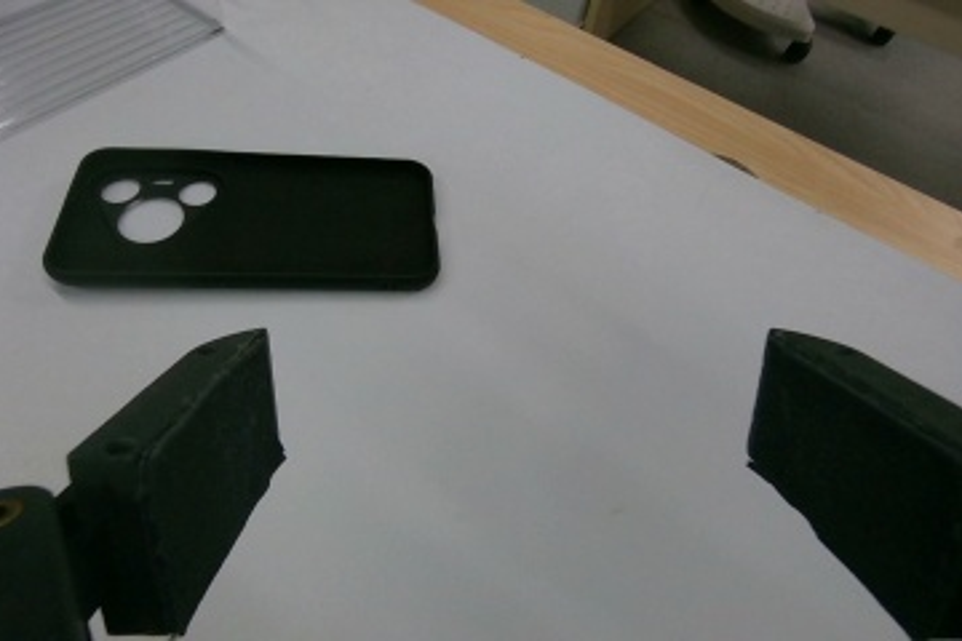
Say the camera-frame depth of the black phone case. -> Estimated at 0.278 m.
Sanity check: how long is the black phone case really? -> Somewhere around 0.170 m.
